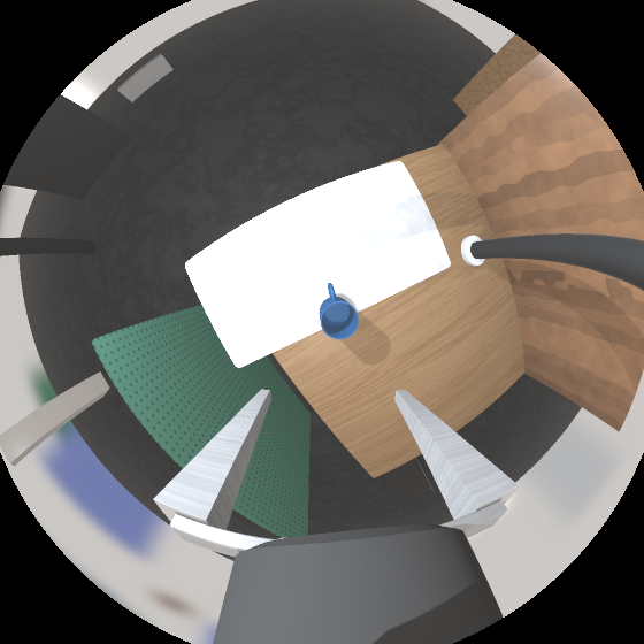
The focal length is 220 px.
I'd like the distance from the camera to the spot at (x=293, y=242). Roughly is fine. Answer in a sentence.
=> Relative to the camera, the spot at (x=293, y=242) sits at a depth of 495 mm.
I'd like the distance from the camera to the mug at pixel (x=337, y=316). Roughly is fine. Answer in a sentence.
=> Relative to the camera, the mug at pixel (x=337, y=316) sits at a depth of 531 mm.
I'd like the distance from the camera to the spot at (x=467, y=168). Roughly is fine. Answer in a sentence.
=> Relative to the camera, the spot at (x=467, y=168) sits at a depth of 422 mm.
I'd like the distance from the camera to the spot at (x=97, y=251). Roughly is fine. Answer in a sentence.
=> Relative to the camera, the spot at (x=97, y=251) sits at a depth of 1081 mm.
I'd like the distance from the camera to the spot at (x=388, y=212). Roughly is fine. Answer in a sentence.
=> Relative to the camera, the spot at (x=388, y=212) sits at a depth of 484 mm.
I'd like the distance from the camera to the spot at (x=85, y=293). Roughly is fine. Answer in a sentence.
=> Relative to the camera, the spot at (x=85, y=293) sits at a depth of 1146 mm.
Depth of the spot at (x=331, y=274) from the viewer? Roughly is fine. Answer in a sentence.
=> In this image, the depth of the spot at (x=331, y=274) is roughly 513 mm.
